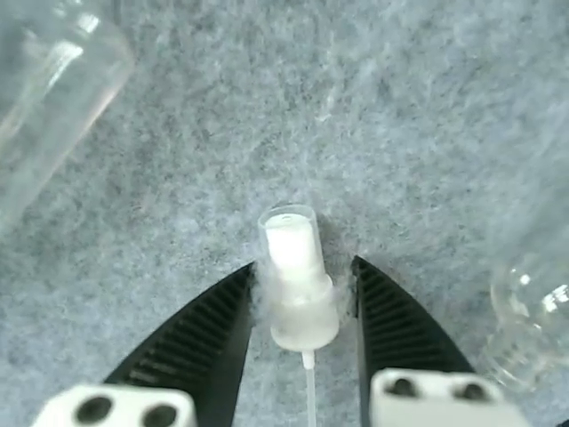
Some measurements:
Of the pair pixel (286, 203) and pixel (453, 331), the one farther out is pixel (453, 331).
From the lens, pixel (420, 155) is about 12 cm away.
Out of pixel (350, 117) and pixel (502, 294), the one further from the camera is pixel (502, 294).
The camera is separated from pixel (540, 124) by 11 cm.
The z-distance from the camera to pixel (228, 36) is 10 cm.
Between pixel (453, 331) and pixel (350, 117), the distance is 9 cm.
